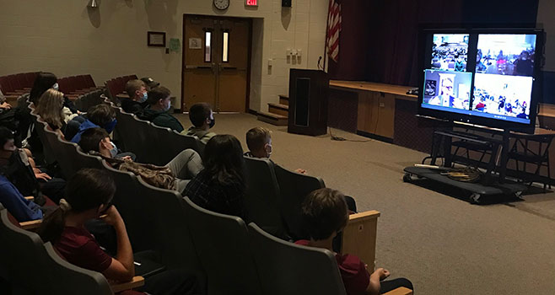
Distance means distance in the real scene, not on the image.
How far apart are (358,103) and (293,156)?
2.69 m

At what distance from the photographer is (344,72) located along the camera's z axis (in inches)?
500

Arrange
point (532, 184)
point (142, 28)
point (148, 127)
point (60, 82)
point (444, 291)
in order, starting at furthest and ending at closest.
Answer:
point (142, 28)
point (60, 82)
point (532, 184)
point (148, 127)
point (444, 291)

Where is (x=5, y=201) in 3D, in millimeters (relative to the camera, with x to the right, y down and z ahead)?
(-1359, 268, 3061)

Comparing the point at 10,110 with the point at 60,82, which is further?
the point at 60,82

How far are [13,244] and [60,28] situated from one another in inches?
380

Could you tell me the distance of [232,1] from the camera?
12.0 meters

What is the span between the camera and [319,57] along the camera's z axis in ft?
42.3

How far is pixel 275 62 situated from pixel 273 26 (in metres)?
0.73

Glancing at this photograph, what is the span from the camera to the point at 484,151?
23.5 feet

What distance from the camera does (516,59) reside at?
241 inches

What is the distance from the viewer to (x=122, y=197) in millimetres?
3213

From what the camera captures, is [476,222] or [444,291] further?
[476,222]

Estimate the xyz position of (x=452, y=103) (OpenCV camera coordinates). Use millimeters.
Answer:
(1956, -495, 6848)

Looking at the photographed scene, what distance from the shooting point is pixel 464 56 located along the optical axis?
22.4ft

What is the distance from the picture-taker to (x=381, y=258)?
14.6 ft

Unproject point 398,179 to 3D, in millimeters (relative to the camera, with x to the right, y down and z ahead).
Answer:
(1399, 375, 7082)

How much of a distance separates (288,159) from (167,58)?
487cm

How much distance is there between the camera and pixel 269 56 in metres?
12.5

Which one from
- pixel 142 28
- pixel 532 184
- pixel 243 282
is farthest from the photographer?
pixel 142 28

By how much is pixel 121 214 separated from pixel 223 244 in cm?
93

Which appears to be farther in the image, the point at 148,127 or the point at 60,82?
the point at 60,82

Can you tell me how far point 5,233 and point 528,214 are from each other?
496 cm
